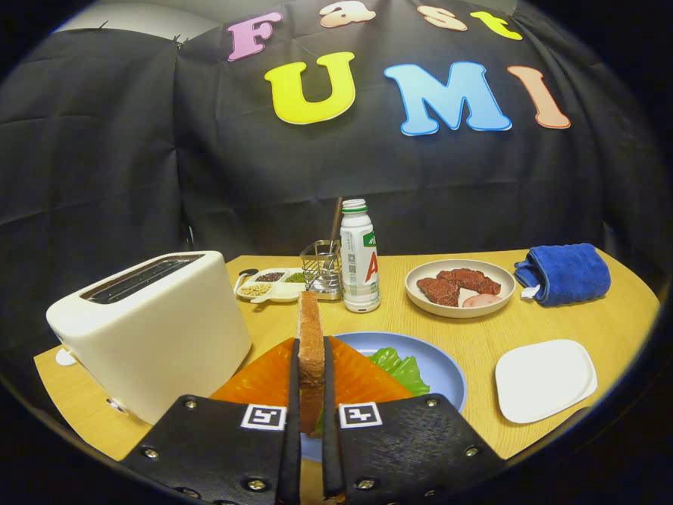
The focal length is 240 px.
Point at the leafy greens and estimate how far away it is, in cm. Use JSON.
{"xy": [399, 368], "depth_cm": 20.2}
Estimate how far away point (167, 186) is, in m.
0.798
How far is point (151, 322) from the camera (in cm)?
14.9
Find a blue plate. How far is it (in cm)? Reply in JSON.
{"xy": [435, 365], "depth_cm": 19.8}
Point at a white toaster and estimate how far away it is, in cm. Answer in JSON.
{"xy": [154, 323], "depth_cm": 15.2}
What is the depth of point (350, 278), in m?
0.382
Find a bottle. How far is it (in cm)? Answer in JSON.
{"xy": [359, 258], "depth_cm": 36.8}
